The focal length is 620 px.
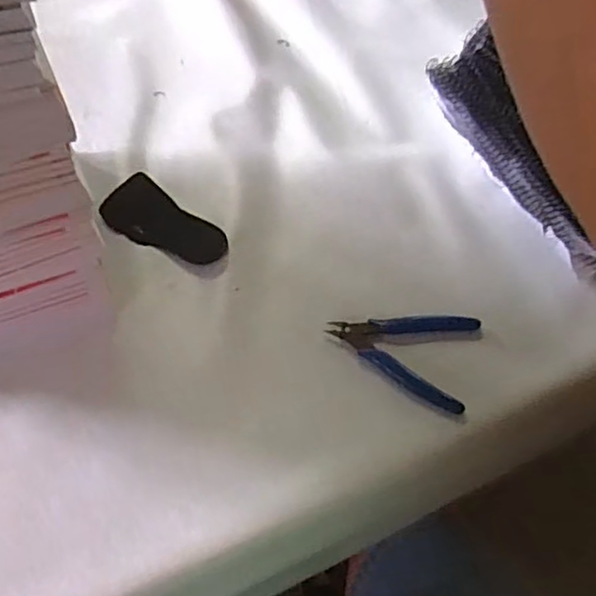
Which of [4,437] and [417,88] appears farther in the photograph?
[417,88]

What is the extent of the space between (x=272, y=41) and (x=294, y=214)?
24.0 centimetres

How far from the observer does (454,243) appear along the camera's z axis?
0.562 meters

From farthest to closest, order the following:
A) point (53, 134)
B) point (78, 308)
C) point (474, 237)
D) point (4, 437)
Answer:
point (474, 237) > point (78, 308) > point (4, 437) > point (53, 134)

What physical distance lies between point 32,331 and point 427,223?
1.160 feet

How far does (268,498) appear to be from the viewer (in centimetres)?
44.9

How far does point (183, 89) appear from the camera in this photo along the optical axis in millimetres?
647

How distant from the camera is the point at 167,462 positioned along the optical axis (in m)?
0.463

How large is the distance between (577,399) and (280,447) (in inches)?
8.60

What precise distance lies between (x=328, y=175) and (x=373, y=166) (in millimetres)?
47

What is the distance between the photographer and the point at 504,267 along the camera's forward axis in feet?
1.782

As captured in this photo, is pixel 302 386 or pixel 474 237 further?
pixel 474 237

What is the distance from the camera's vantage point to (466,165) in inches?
23.62

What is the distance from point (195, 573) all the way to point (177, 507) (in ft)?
0.150

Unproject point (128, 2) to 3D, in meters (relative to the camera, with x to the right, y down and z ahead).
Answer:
(-0.192, -0.335, 0.703)

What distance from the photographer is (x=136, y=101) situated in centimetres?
64.0

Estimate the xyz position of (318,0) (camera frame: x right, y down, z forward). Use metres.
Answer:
(0.024, -0.350, 0.731)

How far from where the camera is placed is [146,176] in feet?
1.900

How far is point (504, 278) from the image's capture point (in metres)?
0.538

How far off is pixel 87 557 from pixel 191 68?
1.592 ft

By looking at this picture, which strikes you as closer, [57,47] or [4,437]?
[4,437]

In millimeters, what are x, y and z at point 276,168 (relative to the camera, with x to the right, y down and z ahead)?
(-20, -123, 592)

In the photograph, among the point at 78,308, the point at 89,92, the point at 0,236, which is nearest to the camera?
the point at 0,236
